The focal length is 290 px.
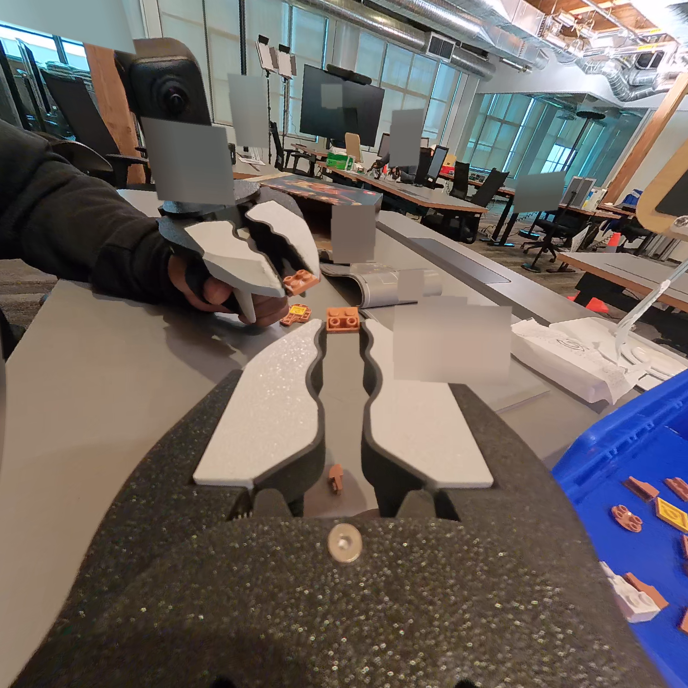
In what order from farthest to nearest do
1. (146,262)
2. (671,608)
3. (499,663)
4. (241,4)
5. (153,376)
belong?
(241,4), (146,262), (153,376), (671,608), (499,663)

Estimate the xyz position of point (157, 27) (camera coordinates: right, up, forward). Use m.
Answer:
(-2.843, 4.821, 4.391)

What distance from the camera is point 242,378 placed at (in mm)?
91

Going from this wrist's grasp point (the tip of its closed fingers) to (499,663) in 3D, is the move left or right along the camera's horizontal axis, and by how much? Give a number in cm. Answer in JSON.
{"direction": "right", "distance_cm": 2.1}

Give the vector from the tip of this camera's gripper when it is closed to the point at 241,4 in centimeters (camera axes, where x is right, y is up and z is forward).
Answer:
(-85.6, 281.8, 226.3)

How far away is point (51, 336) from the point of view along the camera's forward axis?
0.801 ft

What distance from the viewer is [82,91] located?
1668mm

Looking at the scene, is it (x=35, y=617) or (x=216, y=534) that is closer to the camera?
(x=216, y=534)

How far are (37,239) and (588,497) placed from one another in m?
0.549

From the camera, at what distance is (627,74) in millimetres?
4761

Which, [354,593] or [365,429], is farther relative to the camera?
[365,429]

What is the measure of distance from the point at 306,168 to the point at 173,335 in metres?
5.593

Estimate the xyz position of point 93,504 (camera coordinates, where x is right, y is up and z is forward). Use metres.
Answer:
(-0.132, -0.085, 0.152)

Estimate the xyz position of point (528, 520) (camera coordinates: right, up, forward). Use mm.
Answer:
(37, -35, 57)

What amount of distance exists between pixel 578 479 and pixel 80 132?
2414 mm

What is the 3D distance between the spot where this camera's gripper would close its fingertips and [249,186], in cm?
16.2

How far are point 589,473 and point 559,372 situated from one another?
0.190m

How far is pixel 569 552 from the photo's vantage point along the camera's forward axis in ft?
0.173

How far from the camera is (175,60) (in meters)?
0.170

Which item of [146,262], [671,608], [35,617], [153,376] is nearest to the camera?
[35,617]

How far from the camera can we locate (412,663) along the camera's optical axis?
38mm

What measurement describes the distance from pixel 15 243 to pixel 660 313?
85.16 inches

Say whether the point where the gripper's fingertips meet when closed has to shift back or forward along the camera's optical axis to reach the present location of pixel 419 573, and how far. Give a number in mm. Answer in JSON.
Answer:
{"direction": "back", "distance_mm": 98}

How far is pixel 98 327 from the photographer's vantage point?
264 mm

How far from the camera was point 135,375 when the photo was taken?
0.227 meters

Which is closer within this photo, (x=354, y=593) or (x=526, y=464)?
(x=354, y=593)

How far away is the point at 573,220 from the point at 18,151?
15.808ft
